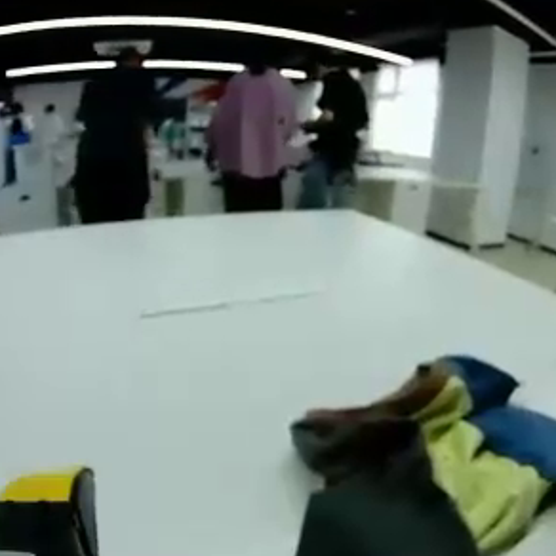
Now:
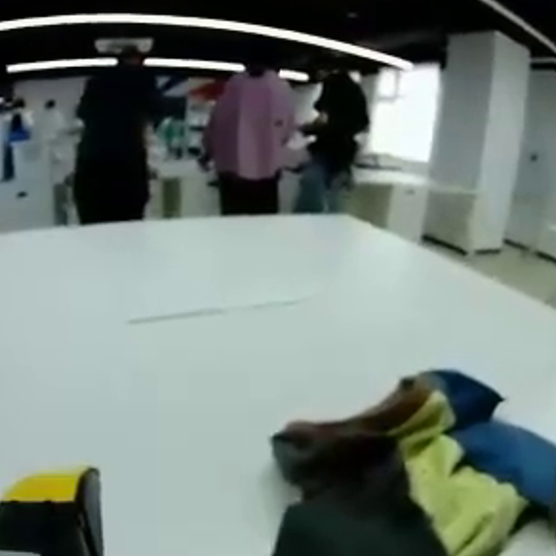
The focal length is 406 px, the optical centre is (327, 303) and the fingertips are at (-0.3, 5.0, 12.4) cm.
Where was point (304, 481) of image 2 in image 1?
[327, 468]
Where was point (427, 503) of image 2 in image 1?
[450, 487]
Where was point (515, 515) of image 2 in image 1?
[538, 497]
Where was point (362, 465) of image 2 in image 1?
[386, 450]
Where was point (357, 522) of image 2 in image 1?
[383, 507]
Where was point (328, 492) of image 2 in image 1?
[355, 476]
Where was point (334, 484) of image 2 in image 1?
[361, 468]
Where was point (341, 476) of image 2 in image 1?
[367, 461]
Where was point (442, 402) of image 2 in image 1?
[460, 388]
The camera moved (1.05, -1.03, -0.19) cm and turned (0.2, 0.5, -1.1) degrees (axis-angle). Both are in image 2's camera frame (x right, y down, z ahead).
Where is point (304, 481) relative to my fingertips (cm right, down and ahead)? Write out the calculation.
Match in image 1: (327, 468)
Lens distortion: too large to triangulate
Depth ≈ 27.9 cm
Right of the camera ≈ -1.7 cm
Down from the camera ≈ 13.1 cm
Offset = (right, down, depth) − fingertips = (-1.7, 13.1, 27.9) − (-0.3, 5.0, 12.4) = (-1.4, 8.1, 15.5) cm
Between the fingers? no
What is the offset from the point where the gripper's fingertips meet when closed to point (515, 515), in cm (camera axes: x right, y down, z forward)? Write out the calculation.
Match in image 1: (538, 497)
Lens distortion: too large to triangulate
Depth ≈ 24.6 cm
Right of the camera ≈ 13.9 cm
Down from the camera ≈ 15.6 cm
Offset = (right, down, depth) − fingertips = (13.9, 15.6, 24.6) − (-0.3, 5.0, 12.4) = (14.2, 10.6, 12.2) cm
Between the fingers? no
